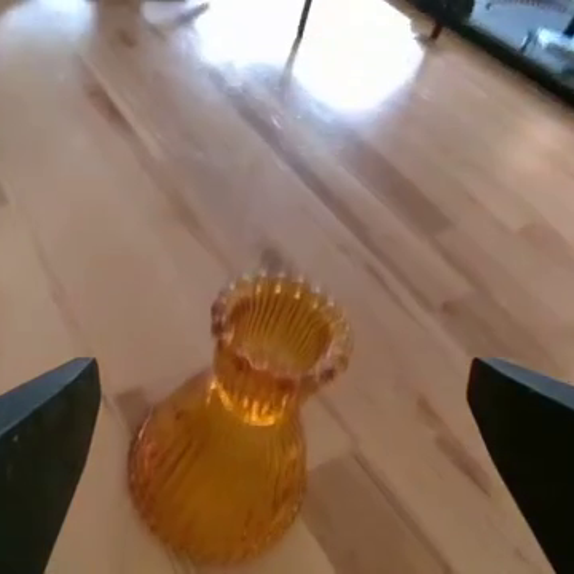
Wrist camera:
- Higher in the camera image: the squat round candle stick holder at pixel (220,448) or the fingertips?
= the fingertips
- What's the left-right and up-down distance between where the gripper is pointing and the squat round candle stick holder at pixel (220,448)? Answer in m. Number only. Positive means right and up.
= -0.018, -0.042
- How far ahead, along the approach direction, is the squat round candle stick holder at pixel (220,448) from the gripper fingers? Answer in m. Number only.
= 0.029
